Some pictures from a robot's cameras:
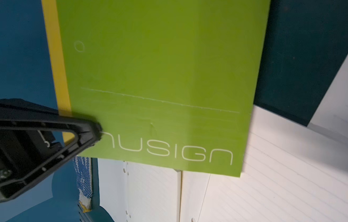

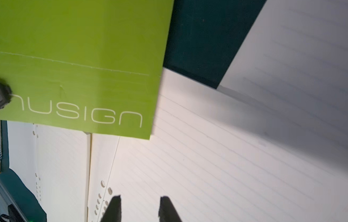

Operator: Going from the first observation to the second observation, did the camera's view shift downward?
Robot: yes
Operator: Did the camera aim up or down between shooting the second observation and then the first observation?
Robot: up
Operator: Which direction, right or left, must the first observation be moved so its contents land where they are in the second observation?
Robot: left
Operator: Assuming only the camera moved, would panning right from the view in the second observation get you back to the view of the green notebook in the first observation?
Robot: no
